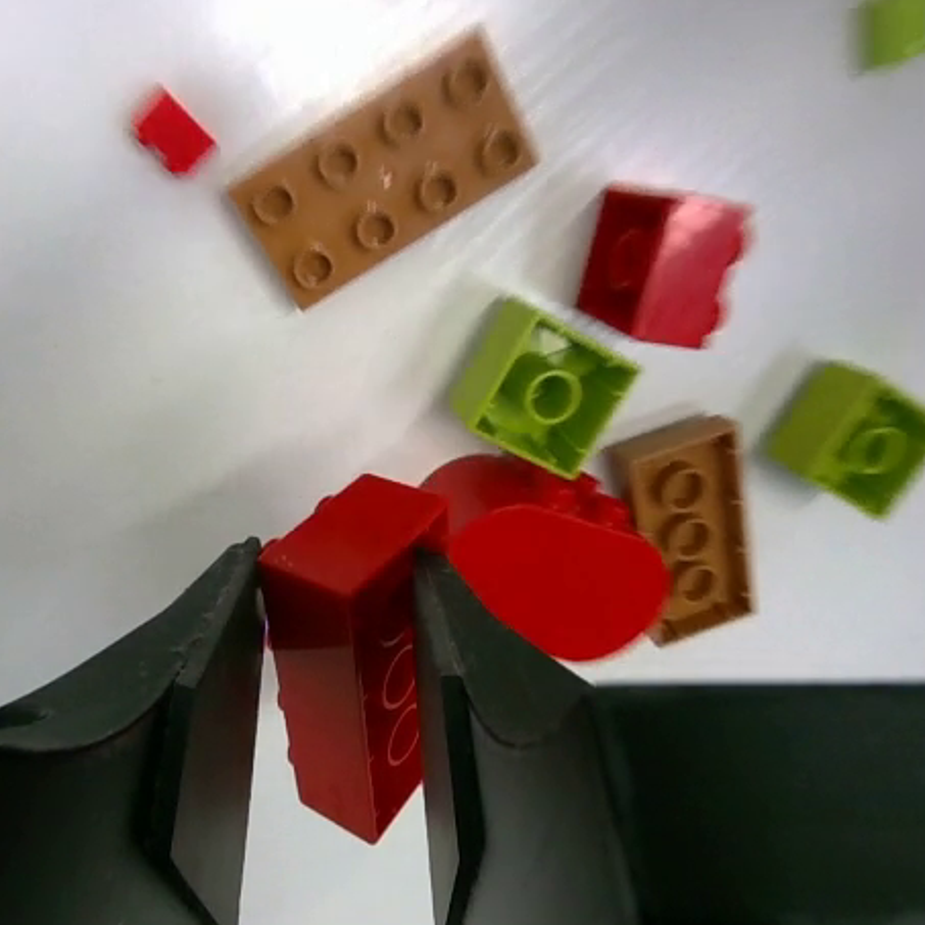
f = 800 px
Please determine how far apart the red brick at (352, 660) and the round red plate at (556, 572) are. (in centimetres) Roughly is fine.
roughly 8 cm
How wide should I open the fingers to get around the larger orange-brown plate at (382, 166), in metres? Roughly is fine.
roughly 0.03 m
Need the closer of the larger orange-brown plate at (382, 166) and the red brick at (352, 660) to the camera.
the red brick
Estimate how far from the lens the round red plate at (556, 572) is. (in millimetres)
roughly 195 mm
